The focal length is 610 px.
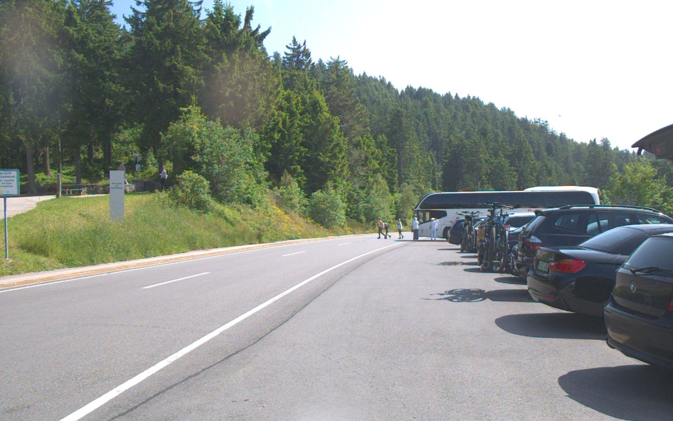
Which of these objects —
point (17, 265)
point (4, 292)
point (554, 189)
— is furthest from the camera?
point (554, 189)

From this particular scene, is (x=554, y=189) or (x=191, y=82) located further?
(x=191, y=82)

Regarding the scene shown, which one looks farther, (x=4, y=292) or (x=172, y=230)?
(x=172, y=230)

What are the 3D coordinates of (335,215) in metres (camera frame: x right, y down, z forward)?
(-0.14, 0.49, 64.32)

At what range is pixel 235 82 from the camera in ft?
172

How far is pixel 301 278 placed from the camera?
15054 mm

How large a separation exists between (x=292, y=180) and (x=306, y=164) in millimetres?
10616

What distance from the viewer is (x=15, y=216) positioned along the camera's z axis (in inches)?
1085

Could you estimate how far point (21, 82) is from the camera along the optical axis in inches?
2130

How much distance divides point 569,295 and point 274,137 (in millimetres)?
57311

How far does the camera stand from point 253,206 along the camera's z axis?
49347mm

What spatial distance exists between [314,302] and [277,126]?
5427 centimetres

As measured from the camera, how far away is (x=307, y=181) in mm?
71177

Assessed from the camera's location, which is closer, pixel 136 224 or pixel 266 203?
pixel 136 224

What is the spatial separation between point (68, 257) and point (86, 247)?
144 cm

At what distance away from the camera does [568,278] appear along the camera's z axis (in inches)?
317

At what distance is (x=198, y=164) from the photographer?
44.4 metres

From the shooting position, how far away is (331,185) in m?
69.8

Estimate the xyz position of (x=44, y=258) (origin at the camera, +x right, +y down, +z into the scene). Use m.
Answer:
(-9.96, 1.55, 20.99)

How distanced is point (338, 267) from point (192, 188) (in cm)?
2209

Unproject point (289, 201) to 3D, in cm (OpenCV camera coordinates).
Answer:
(-448, -78, 5840)

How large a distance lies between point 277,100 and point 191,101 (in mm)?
14842

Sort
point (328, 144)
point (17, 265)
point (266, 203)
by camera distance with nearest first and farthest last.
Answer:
point (17, 265) → point (266, 203) → point (328, 144)
